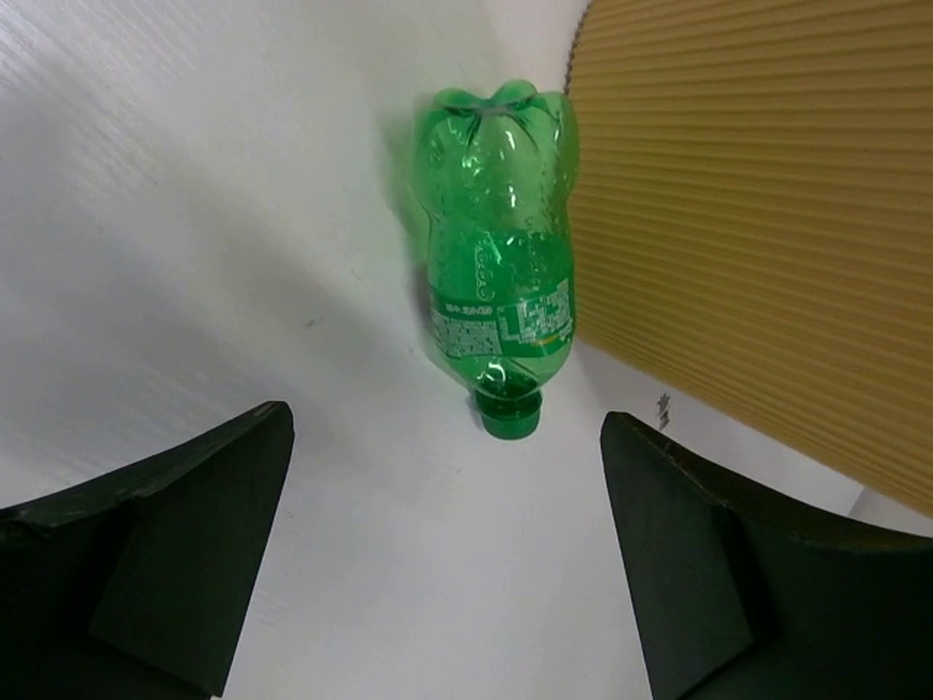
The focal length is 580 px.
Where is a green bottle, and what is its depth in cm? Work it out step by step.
Location: (496, 277)
Edge pixels: (429, 259), (572, 259)
Apparent size = 572 - 429 = 143 px
Real size ≈ 5.5 cm
Distance = focal length · real size / apparent size = 580 · 5.5 / 143 = 22.3 cm
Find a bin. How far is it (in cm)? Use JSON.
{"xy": [758, 190], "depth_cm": 19.2}
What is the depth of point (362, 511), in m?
0.270
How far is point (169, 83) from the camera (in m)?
0.173
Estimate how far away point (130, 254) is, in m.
0.181
